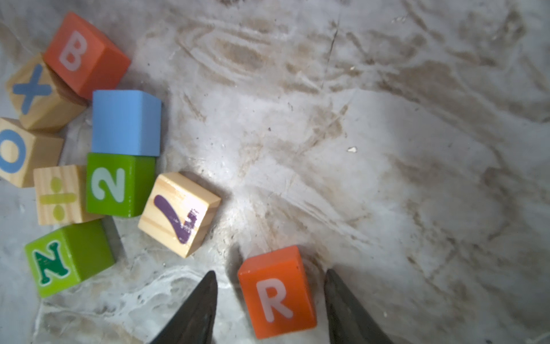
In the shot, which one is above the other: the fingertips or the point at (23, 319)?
the fingertips

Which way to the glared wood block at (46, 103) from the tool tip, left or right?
left

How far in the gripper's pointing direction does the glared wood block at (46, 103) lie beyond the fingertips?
roughly 4.5 cm

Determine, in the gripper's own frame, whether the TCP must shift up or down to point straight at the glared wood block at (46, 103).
up

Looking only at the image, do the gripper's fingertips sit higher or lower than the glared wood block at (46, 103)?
lower

